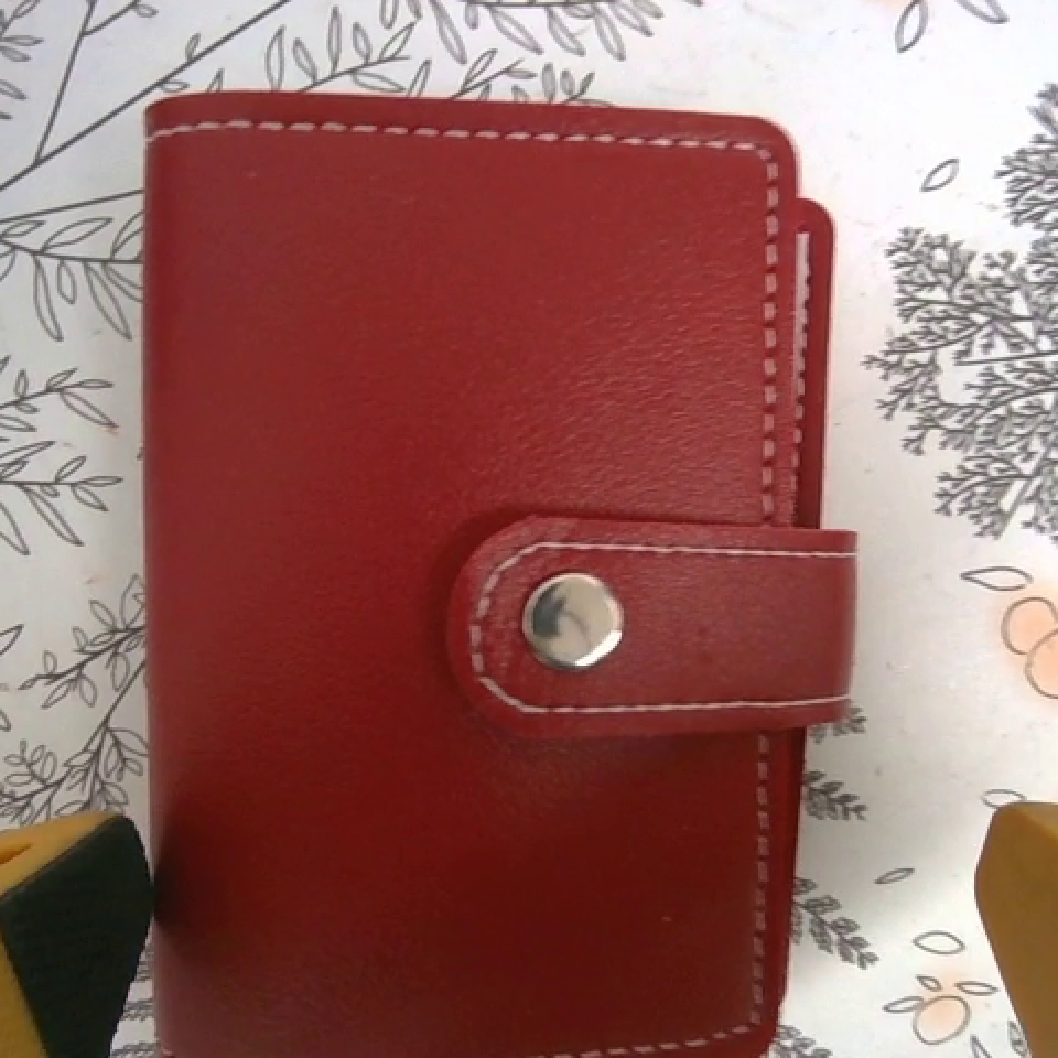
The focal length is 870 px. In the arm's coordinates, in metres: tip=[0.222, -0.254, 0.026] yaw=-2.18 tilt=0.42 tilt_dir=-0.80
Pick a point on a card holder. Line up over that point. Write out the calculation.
Card holder: at (466, 554)
Going straight down, the gripper lands at: (559, 852)
Gap right in the picture ≈ -0.010 m
Gap up in the picture ≈ 0.033 m
Picture right, in the arm's axes = (cos(yaw), sin(yaw)) = (cos(-2.18), sin(-2.18)) = (-0.572, -0.820)
Picture up, in the arm's axes = (-sin(yaw), cos(yaw)) = (0.820, -0.572)
Move = gap right × picture right + gap up × picture up = -0.010 × (-0.572, -0.820) + 0.033 × (0.820, -0.572) = (0.033, -0.011) m
Goal = tip + move = (0.222, -0.254) + (0.033, -0.011) = (0.255, -0.265) m
Length of the move = √(0.033² + (-0.011)²) = 0.035 m
Already lined up (within 0.02 m)? 0.035 ≥ 0.02, so no
